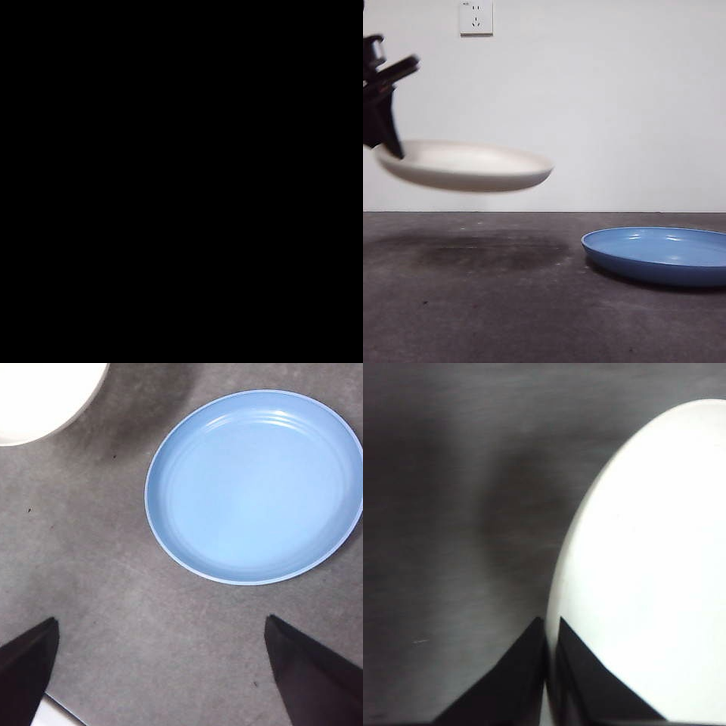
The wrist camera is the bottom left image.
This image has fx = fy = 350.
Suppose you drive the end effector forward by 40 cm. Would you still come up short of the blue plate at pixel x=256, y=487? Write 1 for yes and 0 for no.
0
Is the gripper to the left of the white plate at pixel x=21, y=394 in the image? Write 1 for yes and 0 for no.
0
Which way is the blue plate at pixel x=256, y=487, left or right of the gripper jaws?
It's right for the blue plate at pixel x=256, y=487.
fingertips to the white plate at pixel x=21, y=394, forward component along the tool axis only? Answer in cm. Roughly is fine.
Estimated 31 cm.
